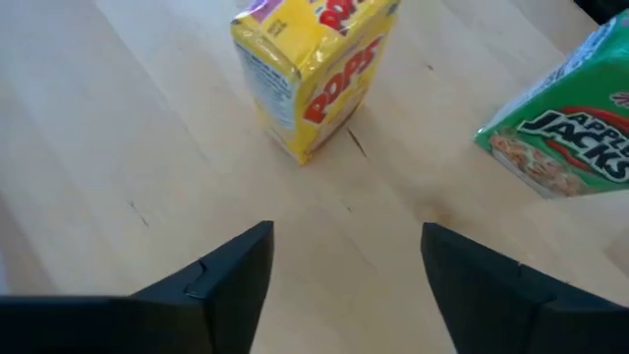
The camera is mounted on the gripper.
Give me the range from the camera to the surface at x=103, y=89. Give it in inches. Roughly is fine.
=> approximately 10 inches
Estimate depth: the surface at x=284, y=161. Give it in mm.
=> approximately 245 millimeters
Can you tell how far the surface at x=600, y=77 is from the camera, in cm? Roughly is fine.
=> approximately 14 centimeters
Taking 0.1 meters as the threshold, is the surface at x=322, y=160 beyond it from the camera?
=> yes
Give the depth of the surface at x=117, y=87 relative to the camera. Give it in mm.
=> approximately 256 millimeters
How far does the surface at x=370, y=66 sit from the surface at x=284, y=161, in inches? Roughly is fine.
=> approximately 4 inches
